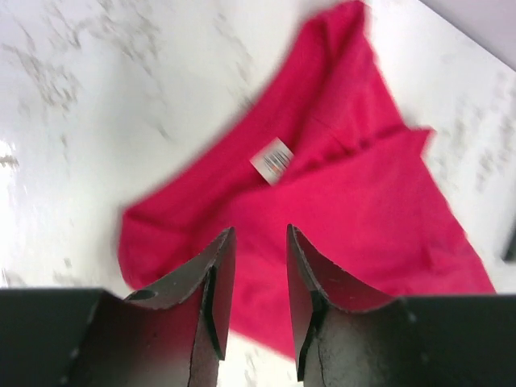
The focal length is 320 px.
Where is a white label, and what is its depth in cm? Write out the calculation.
Pixel: (271, 161)
Edge pixels: (260, 174), (287, 147)
Span in the image = √((287 − 260)² + (174 − 147)²) = 38 px
True span ≈ 2.5 cm
Depth = focal length × true span / span in the image = 320 × 2.5 / 38 = 21.1 cm
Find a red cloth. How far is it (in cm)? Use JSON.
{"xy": [357, 189], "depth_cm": 25.5}
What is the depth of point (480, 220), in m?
0.396
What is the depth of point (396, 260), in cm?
29.8
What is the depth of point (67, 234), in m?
0.170
